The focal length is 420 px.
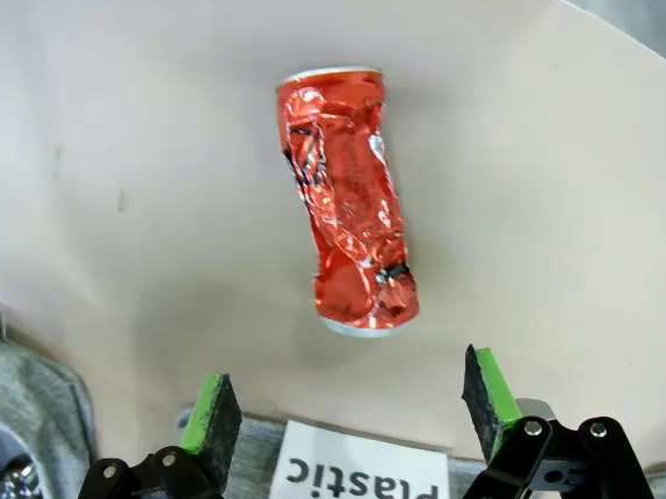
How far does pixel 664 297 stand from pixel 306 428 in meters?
0.263

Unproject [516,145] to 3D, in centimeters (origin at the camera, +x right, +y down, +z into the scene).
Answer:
(10.3, -5.8, 21.5)

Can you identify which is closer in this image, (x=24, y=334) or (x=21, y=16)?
(x=21, y=16)

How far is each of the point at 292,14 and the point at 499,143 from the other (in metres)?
0.133

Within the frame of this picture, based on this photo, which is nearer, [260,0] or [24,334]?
[260,0]

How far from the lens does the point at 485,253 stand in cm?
22.9

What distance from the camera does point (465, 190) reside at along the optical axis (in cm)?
22.2

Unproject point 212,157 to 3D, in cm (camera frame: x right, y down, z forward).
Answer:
(-6.6, -5.1, 22.2)

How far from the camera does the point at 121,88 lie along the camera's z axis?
8.40 inches

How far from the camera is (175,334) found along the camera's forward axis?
9.68 inches

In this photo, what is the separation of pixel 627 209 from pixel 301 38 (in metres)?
0.220

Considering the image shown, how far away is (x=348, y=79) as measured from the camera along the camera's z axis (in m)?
0.167

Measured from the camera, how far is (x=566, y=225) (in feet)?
0.734

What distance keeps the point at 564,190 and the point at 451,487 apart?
203 mm

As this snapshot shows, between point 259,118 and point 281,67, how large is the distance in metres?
0.030

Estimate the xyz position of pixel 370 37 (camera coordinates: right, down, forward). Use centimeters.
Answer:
(2.0, -11.4, 20.6)

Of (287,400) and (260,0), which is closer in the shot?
(260,0)

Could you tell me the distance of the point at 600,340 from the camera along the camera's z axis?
23.8 centimetres

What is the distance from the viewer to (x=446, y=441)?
0.257m

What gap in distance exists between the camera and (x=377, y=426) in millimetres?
256

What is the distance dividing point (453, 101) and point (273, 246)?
0.127m
